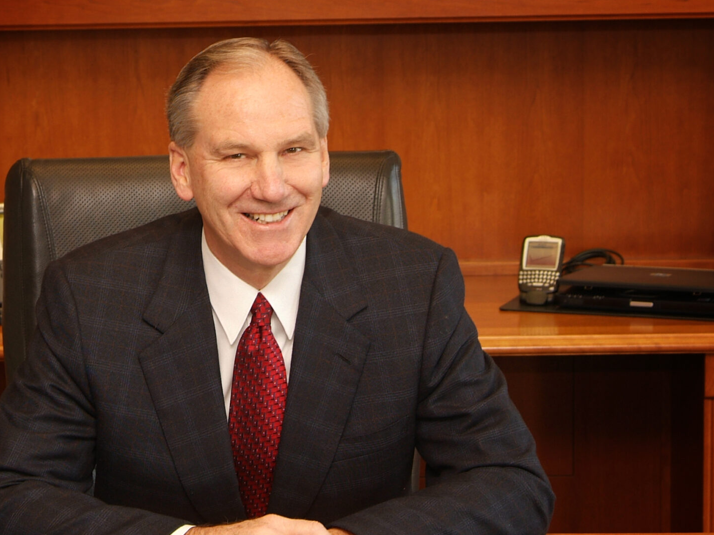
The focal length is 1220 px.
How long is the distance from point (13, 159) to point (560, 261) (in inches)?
48.8

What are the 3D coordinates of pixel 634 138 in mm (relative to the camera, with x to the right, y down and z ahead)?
(625, -290, 2817)

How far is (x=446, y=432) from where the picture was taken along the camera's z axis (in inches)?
59.2

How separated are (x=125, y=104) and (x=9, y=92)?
26cm

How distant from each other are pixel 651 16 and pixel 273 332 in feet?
4.12

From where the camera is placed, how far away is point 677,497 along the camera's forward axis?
2.76 meters

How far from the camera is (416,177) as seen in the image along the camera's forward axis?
282 centimetres

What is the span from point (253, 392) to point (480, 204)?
1399mm

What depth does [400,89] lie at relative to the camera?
9.11 ft

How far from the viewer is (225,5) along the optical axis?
239 centimetres

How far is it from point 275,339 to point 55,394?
0.28 meters

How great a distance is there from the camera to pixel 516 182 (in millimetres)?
2821

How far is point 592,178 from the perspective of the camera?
282cm

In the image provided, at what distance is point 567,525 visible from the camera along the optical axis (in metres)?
2.89

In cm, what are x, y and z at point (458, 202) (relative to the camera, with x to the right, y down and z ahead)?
(23, -15, 283)

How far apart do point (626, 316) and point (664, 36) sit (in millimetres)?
747

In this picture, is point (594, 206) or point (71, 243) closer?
point (71, 243)

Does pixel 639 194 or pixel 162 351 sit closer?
pixel 162 351

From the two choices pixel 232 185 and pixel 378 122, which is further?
pixel 378 122

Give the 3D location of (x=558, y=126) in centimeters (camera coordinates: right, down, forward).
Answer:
(45, -32, 280)

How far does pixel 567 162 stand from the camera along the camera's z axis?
2817 millimetres
